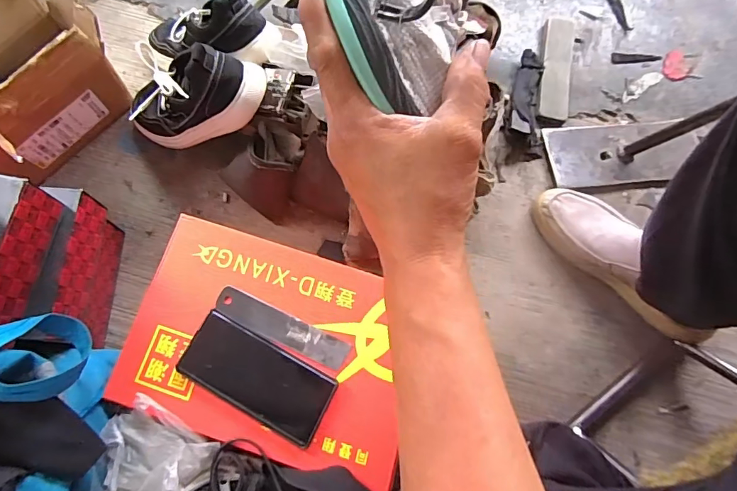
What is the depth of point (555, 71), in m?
0.76
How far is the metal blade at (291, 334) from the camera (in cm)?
51.7
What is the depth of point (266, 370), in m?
0.49
